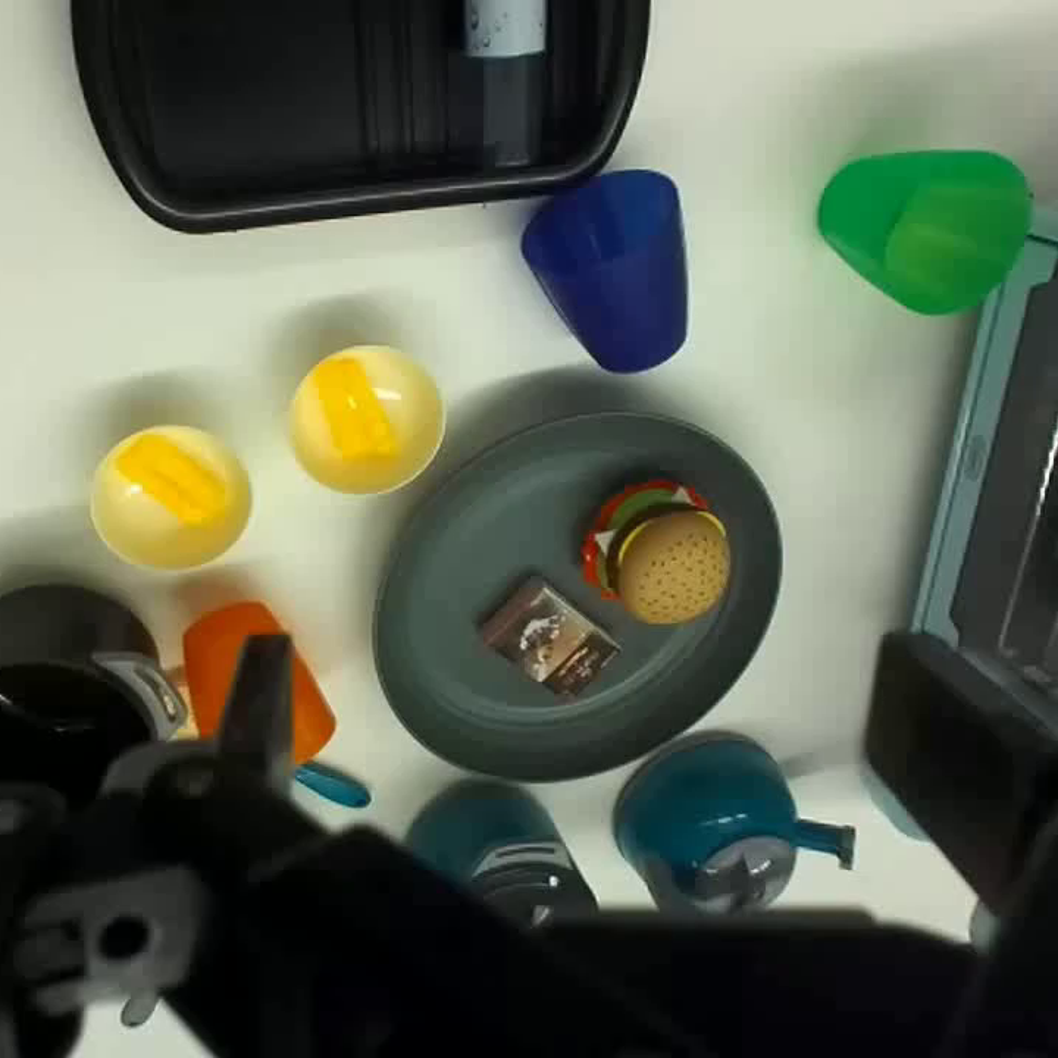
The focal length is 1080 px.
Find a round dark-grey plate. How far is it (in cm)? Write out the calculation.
Position in the image: (492, 531)
Edges: (391, 706), (762, 484)
Apparent span = sqrt((762 - 391)^2 + (706 - 484)^2) = 432 px
Real span ≈ 25.1 cm
Distance = focal length * real span / apparent span = 1080 * 25.1 / 432 = 62.8 cm
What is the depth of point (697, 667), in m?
0.69
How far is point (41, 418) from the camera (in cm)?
55.3
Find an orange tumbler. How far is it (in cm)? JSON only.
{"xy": [219, 634], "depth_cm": 59.2}
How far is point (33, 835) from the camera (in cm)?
10.5
